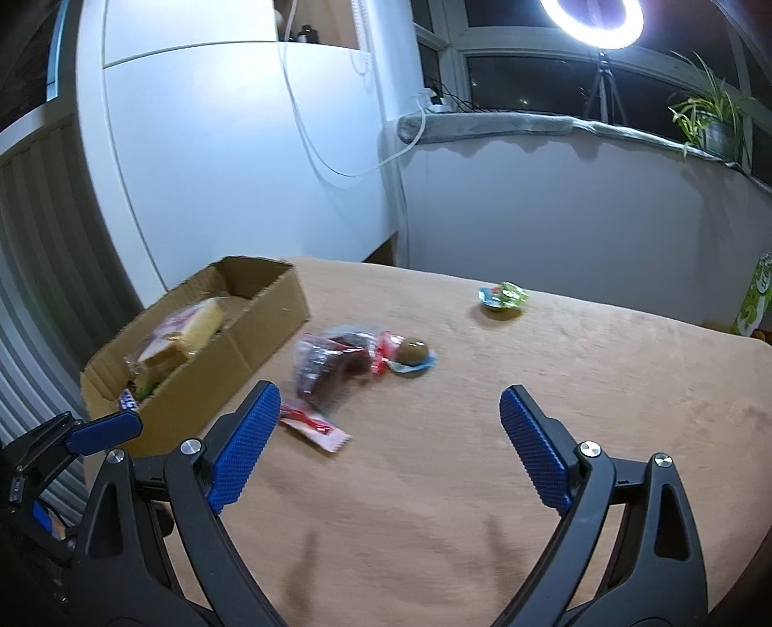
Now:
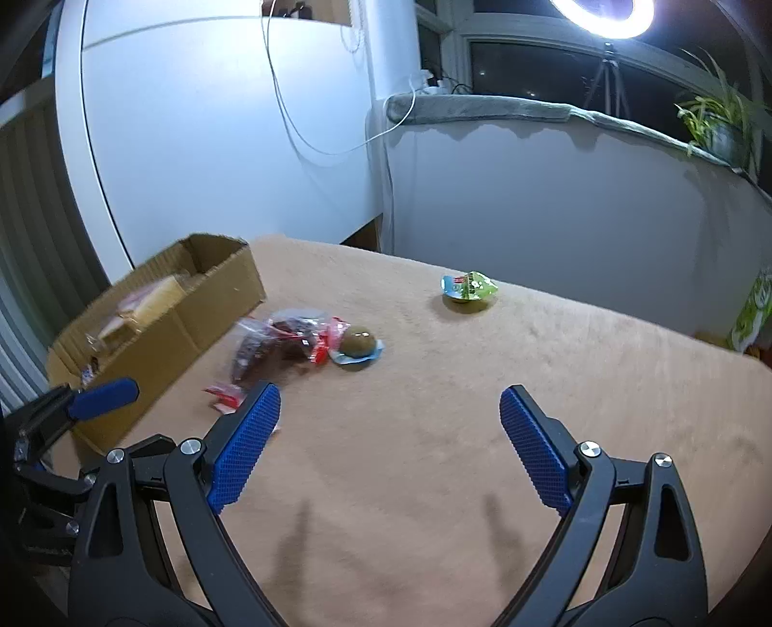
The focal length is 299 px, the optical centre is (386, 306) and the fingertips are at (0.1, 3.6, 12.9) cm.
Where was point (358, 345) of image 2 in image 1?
[415, 354]
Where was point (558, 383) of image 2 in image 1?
[591, 374]
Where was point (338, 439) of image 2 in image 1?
[409, 440]
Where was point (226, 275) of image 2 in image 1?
[276, 295]
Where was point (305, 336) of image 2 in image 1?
[365, 349]
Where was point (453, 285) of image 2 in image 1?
[491, 296]
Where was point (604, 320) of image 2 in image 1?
[622, 317]
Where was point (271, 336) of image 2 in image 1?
[336, 350]
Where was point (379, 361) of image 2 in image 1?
[435, 368]
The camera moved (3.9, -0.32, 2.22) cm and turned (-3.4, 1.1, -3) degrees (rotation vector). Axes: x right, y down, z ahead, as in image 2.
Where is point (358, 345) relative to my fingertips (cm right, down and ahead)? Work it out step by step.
In image 1: (415, 354)
Lens distortion: small
With the camera's turn undone = (415, 354) rotated by (3.4, -1.1, 3) degrees = (407, 337)
Parallax in x = 407 - 358 = 49 px
Pixels from centre = 407 - 386 = 21 px
Depth = (focal length × move right - pixels from centre × move ahead) / parallax = (299 × 3.9 - 21 × 2.22) / 49 = (1166.1 - 46.62) / 49 = 1119.48 / 49 = 22.8 cm
Right of the camera = (x - centre x) × depth / focal length = (358 - 386) × 22.8 / 299 = -2.1 cm
Down from the camera = (y - centre y) × depth / focal length = (345 - 306) × 22.8 / 299 = 3.0 cm
Offset = (right, down, depth) - fingertips = (-2.1, 3.0, 22.8) - (0.1, 3.6, 12.9) = (-2.2, -0.6, 9.9) cm
Between the fingers? no
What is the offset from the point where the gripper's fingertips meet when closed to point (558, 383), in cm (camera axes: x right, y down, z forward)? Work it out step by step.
In image 1: (591, 374)
Lens distortion: too large to triangulate
Depth by eye ≈ 19.1 cm
Right of the camera ≈ 12.8 cm
Down from the camera ≈ 5.8 cm
Offset = (right, down, depth) - fingertips = (12.8, 5.8, 19.1) - (0.1, 3.6, 12.9) = (12.7, 2.2, 6.2) cm
Between the fingers? no
